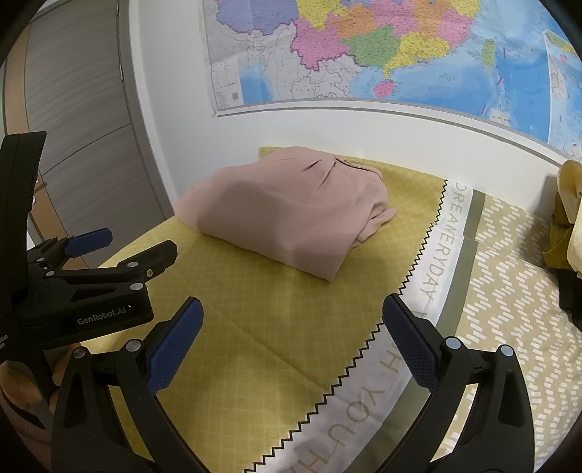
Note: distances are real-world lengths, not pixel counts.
How far is the point at (194, 357) located from the point at (309, 156)? Answer in a sentence.
The segment joining the point at (194, 357) and the point at (309, 156) has a length of 32.0 cm.

How far is the point at (170, 115) located from the point at (315, 69)? Answer in a sentence.
The segment joining the point at (170, 115) and the point at (315, 69) has a length of 72.8 cm.

How far is the point at (262, 133) located from the point at (223, 262)? Answer in a sentence.
The segment joining the point at (262, 133) and the point at (223, 262) has a length of 34.0 cm.

